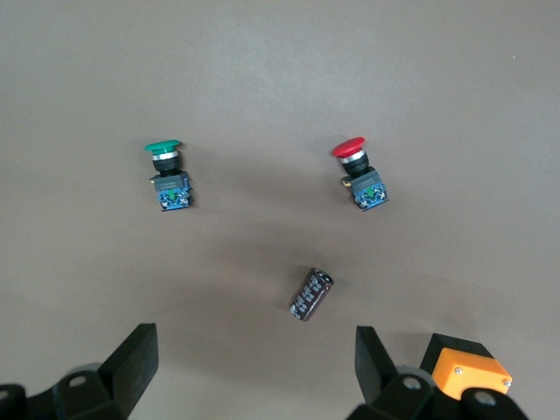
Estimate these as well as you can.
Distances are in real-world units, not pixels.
**Question:** I'd like to know the distance between the spot at pixel 422,18 and the spot at pixel 49,203.
**Answer:** They're about 49.3 centimeters apart.

**Question:** I need to know which is nearer the camera, the spot at pixel 422,18 or the spot at pixel 528,346.
**Answer:** The nearer one is the spot at pixel 422,18.

**Question:** Tell me which of the spot at pixel 462,22 and the spot at pixel 168,320 is more distant from the lens.
**Answer:** The spot at pixel 168,320 is further away.

